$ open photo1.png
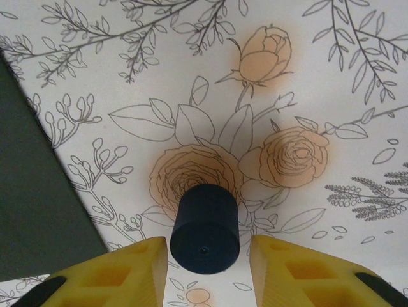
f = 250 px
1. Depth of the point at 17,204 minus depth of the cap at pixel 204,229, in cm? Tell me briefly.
The point at 17,204 is farther by 2.9 centimetres.
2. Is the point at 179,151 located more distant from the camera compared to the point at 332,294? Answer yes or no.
Yes.
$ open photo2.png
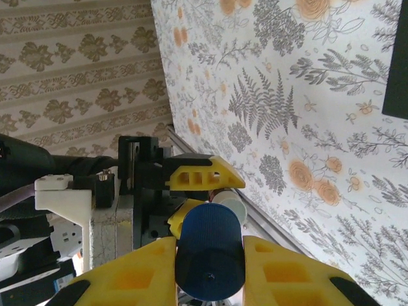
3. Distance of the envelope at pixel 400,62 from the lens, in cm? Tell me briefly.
17.6 centimetres from the camera.
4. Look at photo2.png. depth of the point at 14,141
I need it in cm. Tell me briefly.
The point at 14,141 sits about 17.7 centimetres away.
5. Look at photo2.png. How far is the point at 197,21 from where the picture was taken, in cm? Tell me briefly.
Its depth is about 42.7 centimetres.
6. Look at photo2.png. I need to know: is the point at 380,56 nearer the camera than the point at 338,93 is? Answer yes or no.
Yes.
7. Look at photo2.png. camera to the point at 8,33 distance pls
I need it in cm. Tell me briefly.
Depth: 57.7 centimetres.
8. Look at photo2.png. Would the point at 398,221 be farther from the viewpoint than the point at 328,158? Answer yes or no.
No.
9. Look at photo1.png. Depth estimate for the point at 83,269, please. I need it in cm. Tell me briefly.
Its depth is about 6.7 centimetres.
